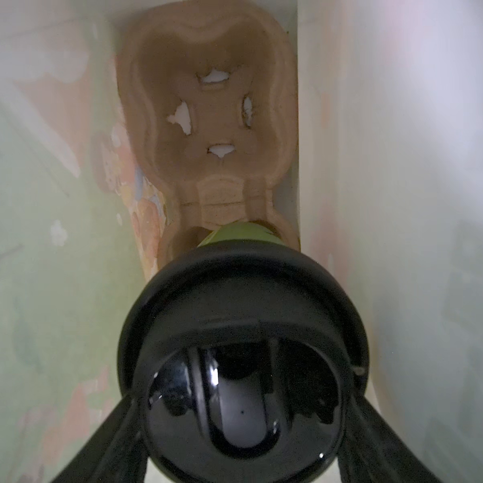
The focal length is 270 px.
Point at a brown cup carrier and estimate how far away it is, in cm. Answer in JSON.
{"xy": [208, 84], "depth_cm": 19.2}
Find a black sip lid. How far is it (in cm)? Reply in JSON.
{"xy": [243, 344], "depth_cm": 7.1}
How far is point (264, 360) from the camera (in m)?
0.072
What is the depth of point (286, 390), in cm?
7.4
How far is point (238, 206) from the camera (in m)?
0.195
